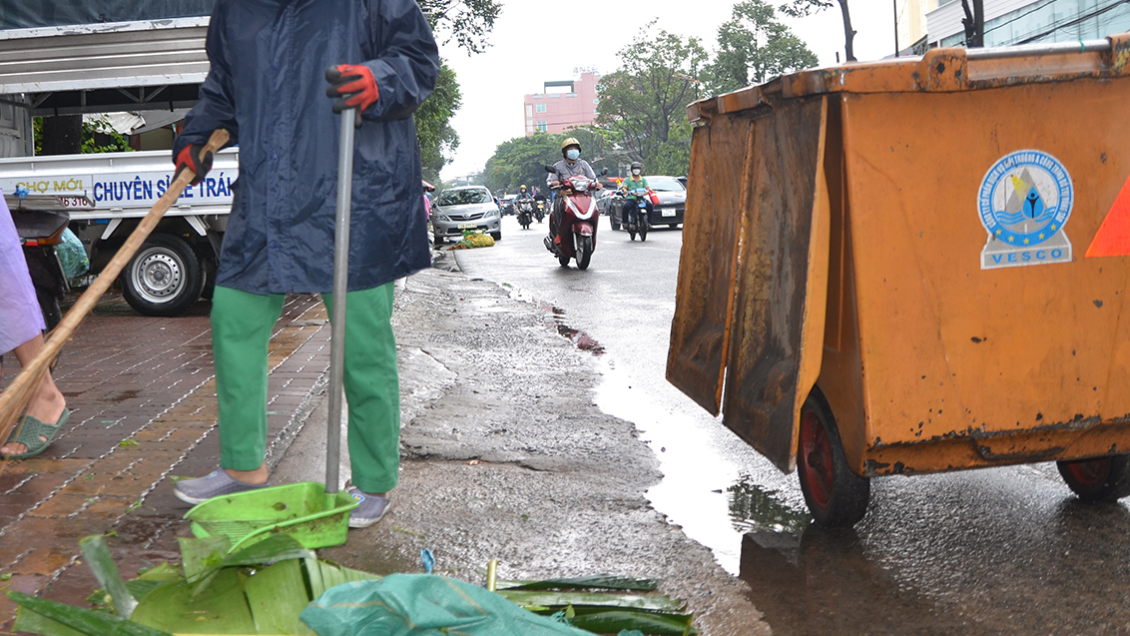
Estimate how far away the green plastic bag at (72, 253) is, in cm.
643.9
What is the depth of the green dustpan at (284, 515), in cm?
258.0
